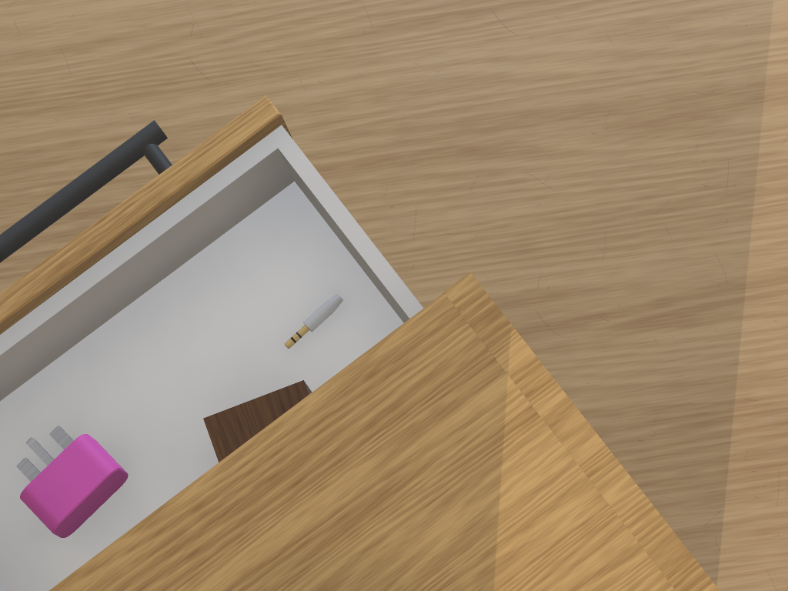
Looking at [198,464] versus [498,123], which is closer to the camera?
[198,464]

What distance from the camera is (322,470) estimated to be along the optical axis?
112.7cm

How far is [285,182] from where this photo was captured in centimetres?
124.5

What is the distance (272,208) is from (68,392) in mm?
134

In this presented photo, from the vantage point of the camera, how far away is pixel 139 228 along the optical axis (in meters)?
1.187

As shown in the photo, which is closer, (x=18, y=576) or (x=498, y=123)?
(x=18, y=576)

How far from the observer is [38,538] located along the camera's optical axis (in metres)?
1.227

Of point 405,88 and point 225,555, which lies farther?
point 405,88

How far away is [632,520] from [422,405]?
4.16 inches

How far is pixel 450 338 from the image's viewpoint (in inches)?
44.65

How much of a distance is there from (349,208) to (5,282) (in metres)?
0.219

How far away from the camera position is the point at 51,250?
5.173 ft

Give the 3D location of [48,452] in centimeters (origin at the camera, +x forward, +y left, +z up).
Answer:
(123.5, 16.8, -7.6)

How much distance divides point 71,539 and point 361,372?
0.187 m

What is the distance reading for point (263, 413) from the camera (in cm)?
118.4

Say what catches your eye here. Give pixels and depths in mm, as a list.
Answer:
- plug [315,318]: 1231 mm

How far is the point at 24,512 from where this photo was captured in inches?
48.43

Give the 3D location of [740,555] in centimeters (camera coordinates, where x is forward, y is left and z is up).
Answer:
(150.2, -20.5, -15.4)
